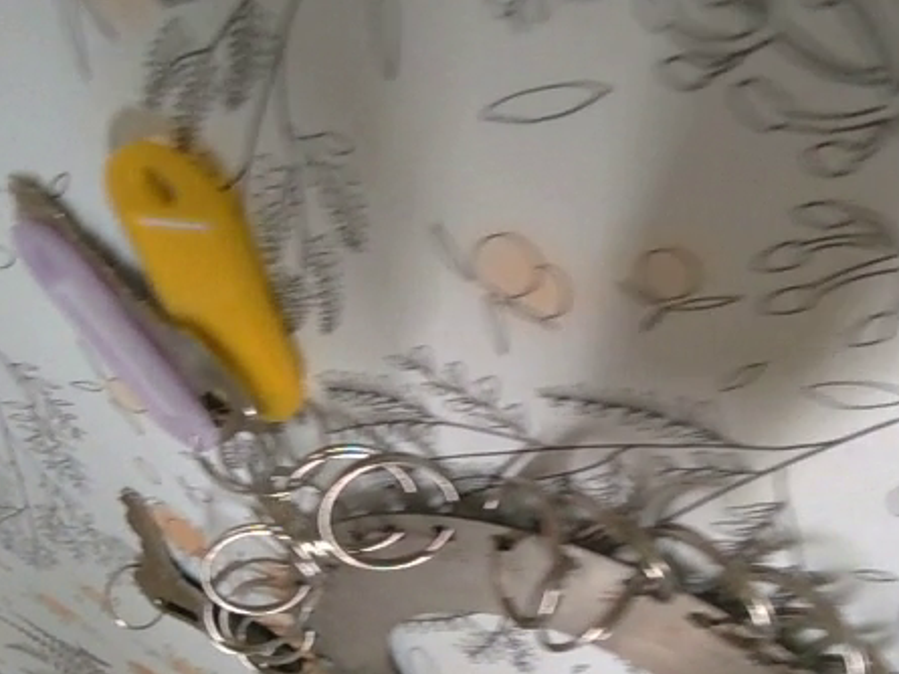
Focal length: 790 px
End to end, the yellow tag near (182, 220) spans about 4.7 cm.
